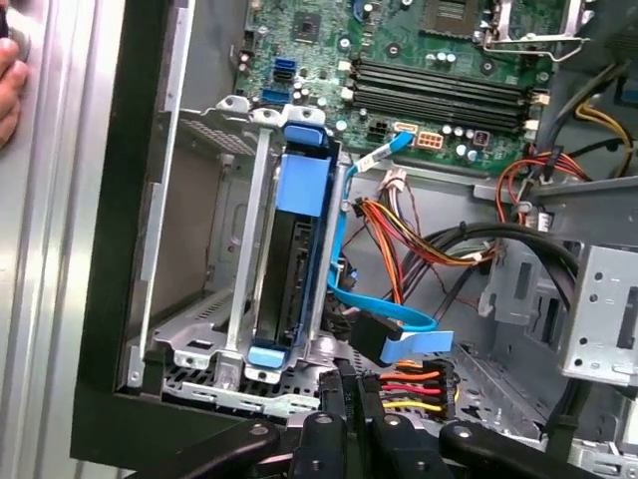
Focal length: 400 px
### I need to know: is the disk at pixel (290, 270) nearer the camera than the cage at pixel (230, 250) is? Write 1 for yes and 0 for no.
1

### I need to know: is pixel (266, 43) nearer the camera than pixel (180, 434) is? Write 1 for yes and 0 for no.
0

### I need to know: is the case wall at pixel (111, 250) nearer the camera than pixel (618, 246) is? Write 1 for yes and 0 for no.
1

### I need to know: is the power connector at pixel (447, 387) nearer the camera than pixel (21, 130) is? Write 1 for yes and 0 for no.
1

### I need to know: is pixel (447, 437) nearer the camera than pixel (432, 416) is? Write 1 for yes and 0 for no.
1

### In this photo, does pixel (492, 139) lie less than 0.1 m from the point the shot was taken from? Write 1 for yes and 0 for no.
0

